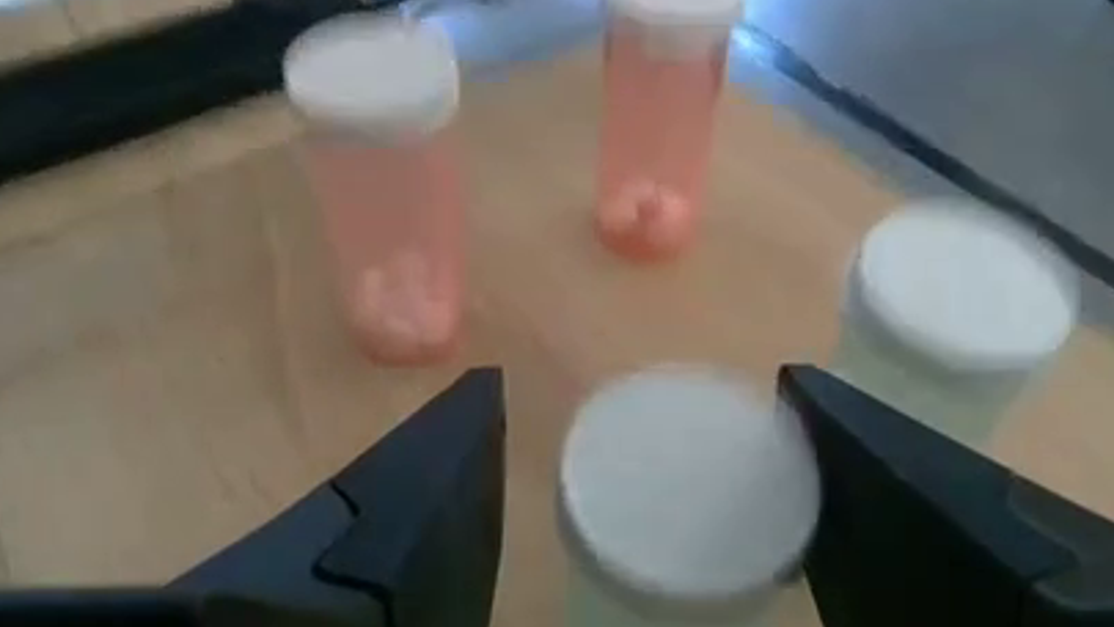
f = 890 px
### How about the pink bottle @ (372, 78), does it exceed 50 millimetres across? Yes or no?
No.

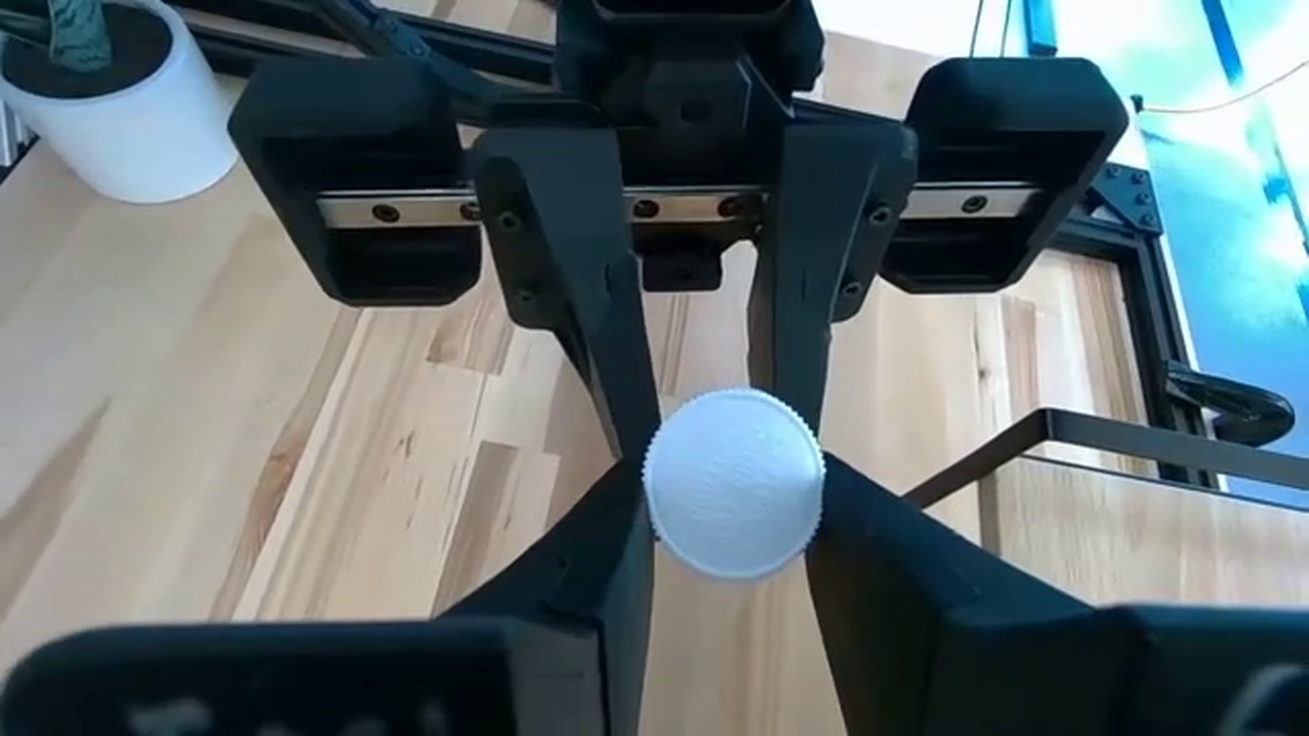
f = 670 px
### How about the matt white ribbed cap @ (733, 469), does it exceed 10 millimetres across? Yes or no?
Yes.

